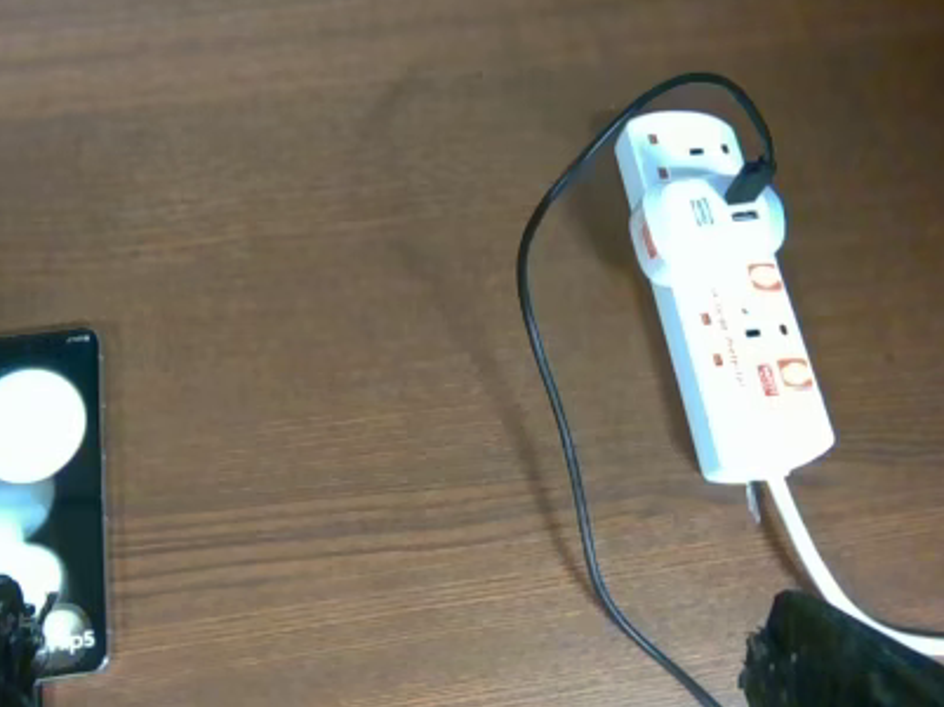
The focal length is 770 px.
Prompt: After mirroring the image horizontally, which of the two has the smaller x coordinate, the phone or the white plug adapter?
1: the white plug adapter
2: the phone
Response: 1: the white plug adapter

Prompt: If a divider is placed between the phone and the white plug adapter, on which side of it in the image does the white plug adapter end up, left or right?
1: right
2: left
Response: 1: right

Prompt: If this photo were rotated 180 degrees, which would then sit nearer the top edge, the white plug adapter or the phone?
1: the white plug adapter
2: the phone
Response: 2: the phone

Prompt: If this photo were flipped upside down, would the white plug adapter appear below the phone?
1: yes
2: no
Response: 1: yes

